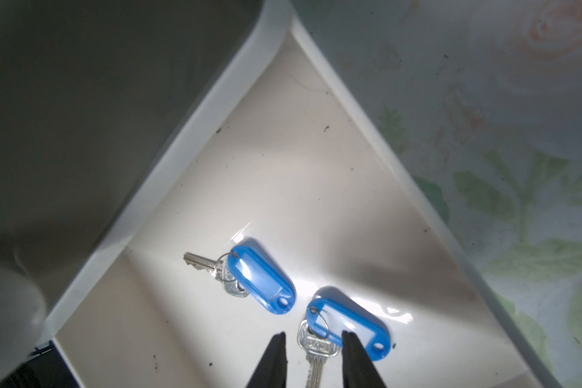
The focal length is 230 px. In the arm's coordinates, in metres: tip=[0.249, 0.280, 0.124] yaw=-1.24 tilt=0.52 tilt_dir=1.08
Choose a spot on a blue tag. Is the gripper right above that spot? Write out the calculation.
Blue tag: at (254, 268)
Spot straight below the gripper: (333, 302)
Error right in the picture: about -0.047 m
Error up in the picture: about 0.015 m
Picture right, in the arm's axes = (cos(yaw), sin(yaw)) = (cos(-1.24), sin(-1.24)) = (0.325, -0.946)
Picture up, in the arm's axes = (-sin(yaw), cos(yaw)) = (0.946, 0.325)
Move = error right * picture right + error up * picture up = -0.047 * (0.325, -0.946) + 0.015 * (0.946, 0.325) = (-0.001, 0.049) m
Goal = tip + move = (0.249, 0.280) + (-0.001, 0.049) = (0.248, 0.329) m
Distance to move = sqrt((-0.001)^2 + 0.049^2) = 0.049 m
Lined up (within 0.02 m)? 0.049 >= 0.02, so no
